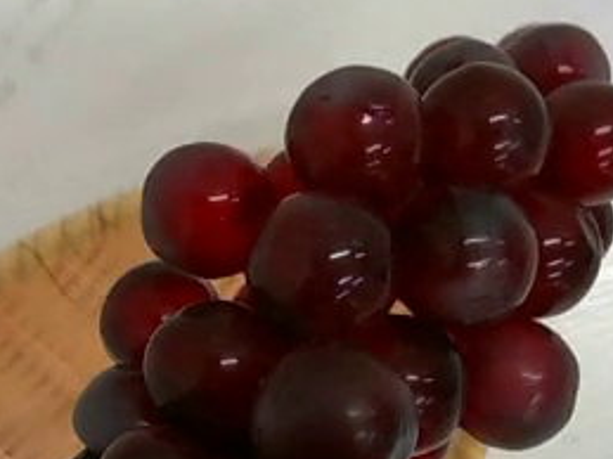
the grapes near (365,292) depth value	0.131 metres
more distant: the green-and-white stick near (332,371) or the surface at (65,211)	not in frame
